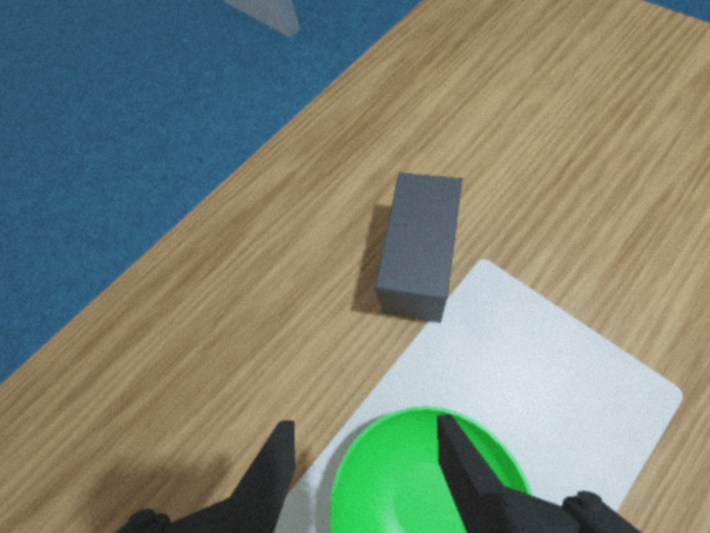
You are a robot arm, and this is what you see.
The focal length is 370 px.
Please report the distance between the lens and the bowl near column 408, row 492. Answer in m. 0.327 metres
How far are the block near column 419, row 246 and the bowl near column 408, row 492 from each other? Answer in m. 0.219 metres
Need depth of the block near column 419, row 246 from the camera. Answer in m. 0.328 metres
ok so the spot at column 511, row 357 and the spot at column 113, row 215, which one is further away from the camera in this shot the spot at column 113, row 215
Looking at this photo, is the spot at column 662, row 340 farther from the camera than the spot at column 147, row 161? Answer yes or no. no
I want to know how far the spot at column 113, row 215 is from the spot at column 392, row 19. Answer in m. 1.495 metres
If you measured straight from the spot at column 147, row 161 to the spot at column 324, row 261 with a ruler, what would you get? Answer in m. 1.504 metres
